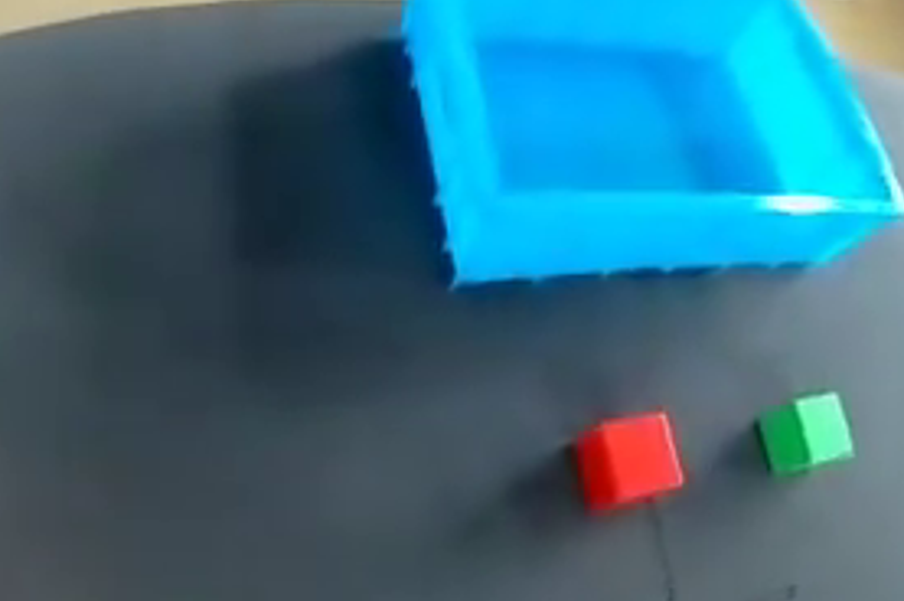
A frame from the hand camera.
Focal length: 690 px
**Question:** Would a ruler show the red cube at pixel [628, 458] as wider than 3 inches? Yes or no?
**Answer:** No.

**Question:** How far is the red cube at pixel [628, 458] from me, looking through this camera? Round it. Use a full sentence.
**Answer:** In this image, the depth of the red cube at pixel [628, 458] is roughly 10 inches.

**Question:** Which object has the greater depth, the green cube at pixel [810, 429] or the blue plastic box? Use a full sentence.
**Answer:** Given the green cube at pixel [810, 429] and the blue plastic box, the farther one from the lens is the blue plastic box.

